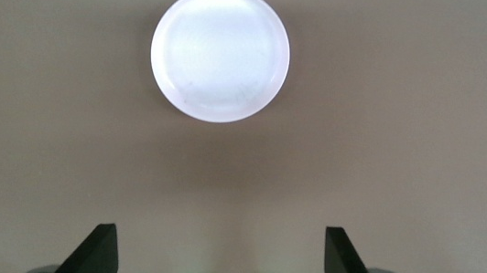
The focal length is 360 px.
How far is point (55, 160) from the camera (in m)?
0.525
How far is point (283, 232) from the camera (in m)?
0.623
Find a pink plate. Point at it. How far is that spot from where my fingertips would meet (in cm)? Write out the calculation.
Where the fingertips would meet: pixel (224, 235), depth ≈ 16.4 cm
Pink plate: pixel (221, 53), depth ≈ 48.9 cm
Ahead = object depth − fingertip depth = 48.9 − 16.4 = 32.5 cm
Right of the fingertips ≈ -2.6 cm
Down from the fingertips ≈ -13.3 cm
Straight-line distance = √(ahead² + right² + down²) = √(32.5² + (-2.6)² + (-13.3)²) = 35.2 cm
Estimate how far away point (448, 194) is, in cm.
63.0
